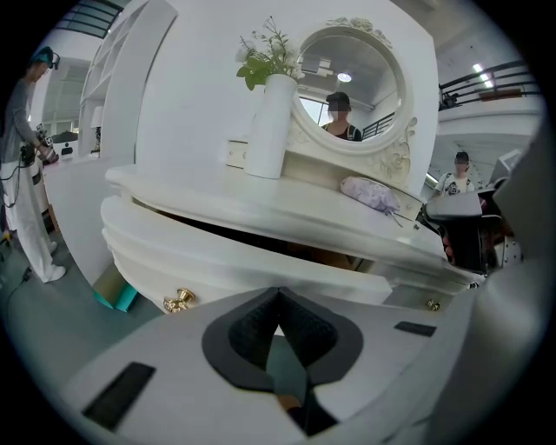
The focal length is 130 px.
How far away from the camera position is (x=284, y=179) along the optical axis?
1.148 feet

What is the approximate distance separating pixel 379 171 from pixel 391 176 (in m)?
0.061

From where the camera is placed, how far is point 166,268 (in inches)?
4.14

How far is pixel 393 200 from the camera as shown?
28.2 cm

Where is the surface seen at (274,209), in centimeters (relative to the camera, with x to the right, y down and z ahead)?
(-0.2, -0.9, 12.7)

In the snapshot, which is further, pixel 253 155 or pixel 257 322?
pixel 253 155

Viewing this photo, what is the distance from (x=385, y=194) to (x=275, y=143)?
29.4 centimetres

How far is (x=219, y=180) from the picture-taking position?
0.625 feet

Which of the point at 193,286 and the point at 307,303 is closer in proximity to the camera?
the point at 307,303

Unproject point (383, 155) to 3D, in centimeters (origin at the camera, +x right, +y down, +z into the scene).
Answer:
(41.5, -25.0, 39.5)

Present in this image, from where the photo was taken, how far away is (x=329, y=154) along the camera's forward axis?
17.10 inches

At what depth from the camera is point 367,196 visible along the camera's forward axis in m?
0.307

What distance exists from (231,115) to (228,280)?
0.587m

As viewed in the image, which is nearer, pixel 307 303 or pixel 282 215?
pixel 307 303

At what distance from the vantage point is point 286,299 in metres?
0.091

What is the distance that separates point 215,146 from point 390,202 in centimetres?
65.6

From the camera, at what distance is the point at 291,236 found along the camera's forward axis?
126 mm

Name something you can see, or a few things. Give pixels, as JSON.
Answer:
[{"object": "gold knob", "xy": [179, 300]}]
